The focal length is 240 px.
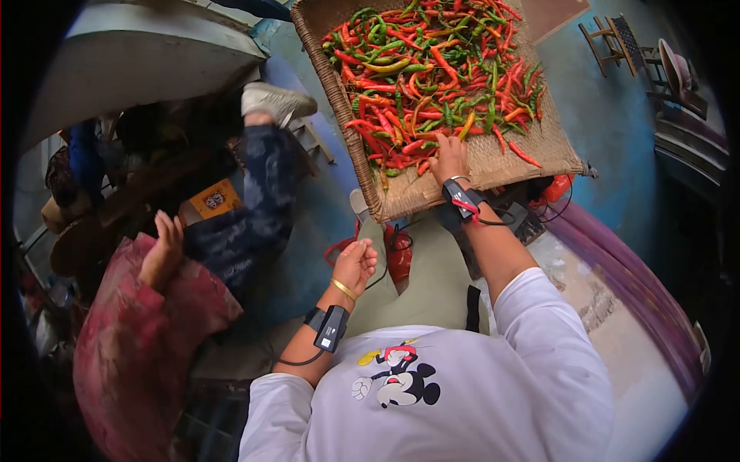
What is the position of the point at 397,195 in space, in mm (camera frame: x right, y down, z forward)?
(52, -70, 560)

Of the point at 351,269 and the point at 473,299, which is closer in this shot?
the point at 351,269

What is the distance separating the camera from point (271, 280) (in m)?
1.20

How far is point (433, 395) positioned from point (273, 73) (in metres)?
1.11

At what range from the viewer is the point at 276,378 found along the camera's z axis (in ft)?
0.88

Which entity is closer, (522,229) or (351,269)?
(351,269)

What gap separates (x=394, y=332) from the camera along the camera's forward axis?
391mm

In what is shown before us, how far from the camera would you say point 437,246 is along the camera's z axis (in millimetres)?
658

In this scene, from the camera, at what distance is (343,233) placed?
110.5 cm

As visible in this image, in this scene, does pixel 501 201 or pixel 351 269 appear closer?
pixel 351 269

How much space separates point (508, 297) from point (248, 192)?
578 millimetres

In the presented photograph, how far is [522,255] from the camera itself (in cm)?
27.9

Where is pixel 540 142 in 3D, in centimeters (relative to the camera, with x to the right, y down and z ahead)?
(46.0, -22.8, 51.6)

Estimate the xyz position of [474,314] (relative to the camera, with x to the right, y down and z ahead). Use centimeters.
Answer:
(19.3, 17.6, 41.2)

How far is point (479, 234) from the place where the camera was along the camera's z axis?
328 millimetres

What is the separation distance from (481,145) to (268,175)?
54.5 centimetres

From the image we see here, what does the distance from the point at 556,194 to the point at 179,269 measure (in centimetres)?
129.1

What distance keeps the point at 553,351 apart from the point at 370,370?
0.675 feet

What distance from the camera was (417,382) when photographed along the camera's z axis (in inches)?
8.31

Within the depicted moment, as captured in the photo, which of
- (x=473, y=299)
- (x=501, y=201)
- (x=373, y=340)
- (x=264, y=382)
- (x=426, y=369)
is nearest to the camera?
(x=426, y=369)

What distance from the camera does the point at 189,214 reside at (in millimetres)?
856

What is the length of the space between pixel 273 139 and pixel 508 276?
1.861ft

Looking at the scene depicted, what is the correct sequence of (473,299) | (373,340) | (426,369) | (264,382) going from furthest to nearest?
(473,299) > (373,340) > (264,382) > (426,369)
